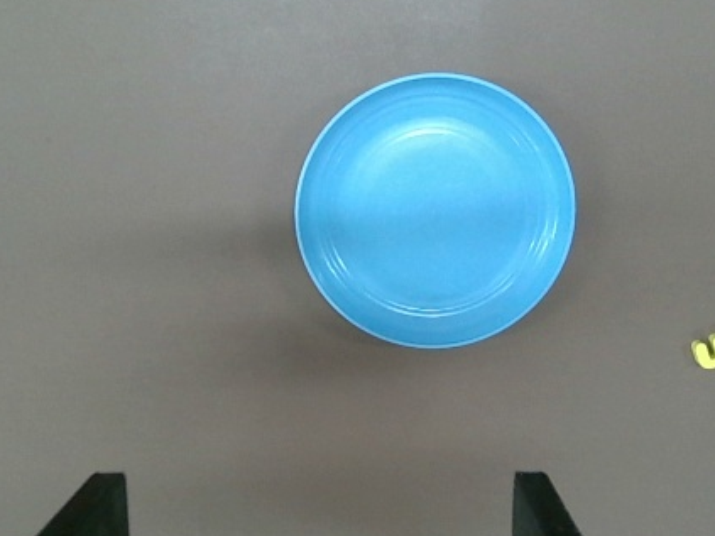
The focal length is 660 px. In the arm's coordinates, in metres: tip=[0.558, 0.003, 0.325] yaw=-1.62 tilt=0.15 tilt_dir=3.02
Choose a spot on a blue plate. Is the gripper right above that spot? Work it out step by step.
Blue plate: pixel (435, 202)
Spot straight below the gripper: (353, 218)
Error right in the image ~ 0.059 m
Error up in the image ~ 0.010 m
Image right, in the arm's axes = (cos(yaw), sin(yaw)) = (cos(-1.62), sin(-1.62)) = (-0.049, -0.999)
Image up, in the arm's axes = (-sin(yaw), cos(yaw)) = (0.999, -0.049)
Move = error right * image right + error up * image up = 0.059 * (-0.049, -0.999) + 0.010 * (0.999, -0.049) = (0.007, -0.059) m
Target = tip + move = (0.558, 0.003) + (0.007, -0.059) = (0.565, -0.056) m
Distance to move = sqrt(0.007**2 + (-0.059)**2) = 0.059 m
Lined up (within 0.02 m)? 0.059 >= 0.02, so no
